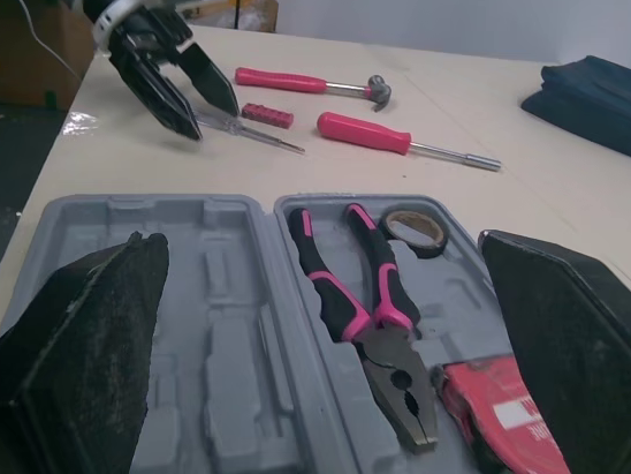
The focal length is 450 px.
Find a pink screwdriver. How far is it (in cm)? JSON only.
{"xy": [335, 127], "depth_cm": 40.7}
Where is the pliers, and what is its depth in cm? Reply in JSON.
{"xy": [396, 375], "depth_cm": 19.3}
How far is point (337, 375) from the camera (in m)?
0.184
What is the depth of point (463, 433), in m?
0.182
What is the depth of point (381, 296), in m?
0.230
